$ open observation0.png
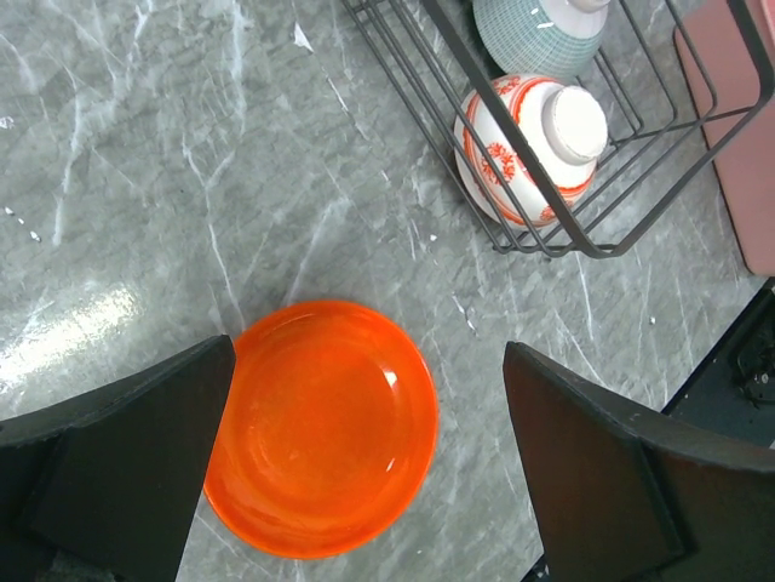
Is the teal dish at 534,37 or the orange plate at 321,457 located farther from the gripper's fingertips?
The teal dish
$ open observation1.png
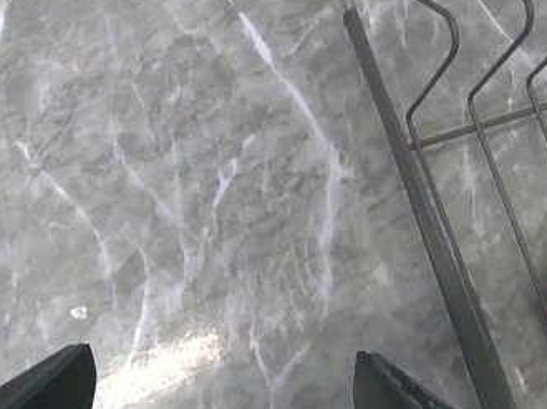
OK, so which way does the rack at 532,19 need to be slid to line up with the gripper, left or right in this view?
Left
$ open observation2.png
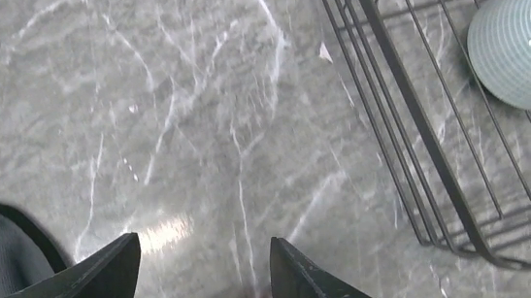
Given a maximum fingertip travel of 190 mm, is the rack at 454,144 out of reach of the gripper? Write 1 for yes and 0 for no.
1
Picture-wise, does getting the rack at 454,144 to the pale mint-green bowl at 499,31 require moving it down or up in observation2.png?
Up
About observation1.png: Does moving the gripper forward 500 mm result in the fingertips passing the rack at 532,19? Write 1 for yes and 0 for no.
1
